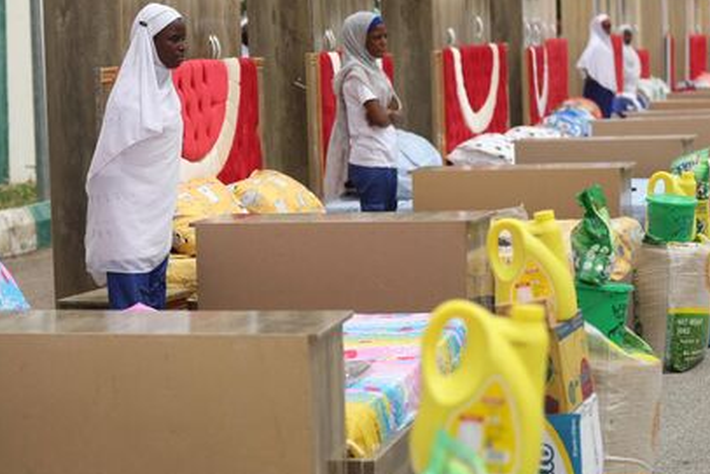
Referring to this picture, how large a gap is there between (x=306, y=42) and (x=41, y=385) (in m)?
9.48

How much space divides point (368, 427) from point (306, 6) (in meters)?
9.03

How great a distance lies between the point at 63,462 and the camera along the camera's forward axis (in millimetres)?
7030

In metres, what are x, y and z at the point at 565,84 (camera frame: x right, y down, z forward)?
(2.08, -1.51, 28.48)

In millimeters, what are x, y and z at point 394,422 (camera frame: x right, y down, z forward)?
(108, 508, 7896)

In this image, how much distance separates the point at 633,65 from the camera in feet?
109

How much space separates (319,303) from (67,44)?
8.44ft

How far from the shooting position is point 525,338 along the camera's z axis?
17.5 ft

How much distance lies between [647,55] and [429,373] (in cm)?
3432

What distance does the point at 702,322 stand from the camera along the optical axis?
13.0 meters

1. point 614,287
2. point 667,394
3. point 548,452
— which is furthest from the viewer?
point 667,394

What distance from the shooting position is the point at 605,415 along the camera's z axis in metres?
8.99

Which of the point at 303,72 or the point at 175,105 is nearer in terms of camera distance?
the point at 175,105

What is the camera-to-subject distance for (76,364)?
695cm

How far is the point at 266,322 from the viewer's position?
6.99 m

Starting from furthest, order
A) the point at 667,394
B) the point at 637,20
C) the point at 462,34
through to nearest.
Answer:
the point at 637,20
the point at 462,34
the point at 667,394

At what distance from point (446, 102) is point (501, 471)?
1573 cm

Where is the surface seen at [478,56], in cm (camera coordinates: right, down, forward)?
(95, -139, 2225)

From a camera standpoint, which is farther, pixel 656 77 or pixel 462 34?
pixel 656 77

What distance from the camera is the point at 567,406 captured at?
7.88 m

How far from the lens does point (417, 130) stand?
20.1m

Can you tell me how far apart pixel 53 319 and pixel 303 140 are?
914 centimetres

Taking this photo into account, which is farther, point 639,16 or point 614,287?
point 639,16
